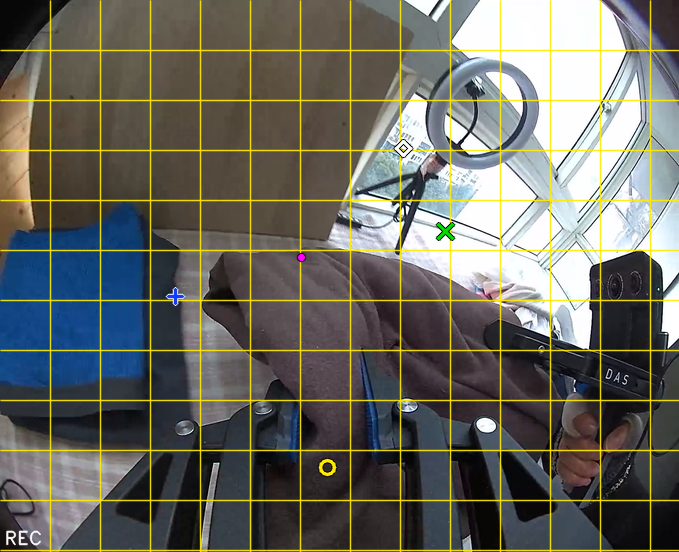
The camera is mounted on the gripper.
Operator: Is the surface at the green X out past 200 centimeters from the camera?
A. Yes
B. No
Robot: B. No
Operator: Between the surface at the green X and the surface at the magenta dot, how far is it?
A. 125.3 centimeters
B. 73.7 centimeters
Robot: B. 73.7 centimeters
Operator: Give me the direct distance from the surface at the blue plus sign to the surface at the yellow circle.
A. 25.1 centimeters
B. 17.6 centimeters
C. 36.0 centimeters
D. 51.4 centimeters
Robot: A. 25.1 centimeters
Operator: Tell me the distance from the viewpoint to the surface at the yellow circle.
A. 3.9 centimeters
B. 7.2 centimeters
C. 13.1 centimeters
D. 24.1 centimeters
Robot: B. 7.2 centimeters
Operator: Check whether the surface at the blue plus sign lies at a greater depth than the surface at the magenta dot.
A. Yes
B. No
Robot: A. Yes
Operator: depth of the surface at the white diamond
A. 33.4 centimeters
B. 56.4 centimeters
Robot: B. 56.4 centimeters
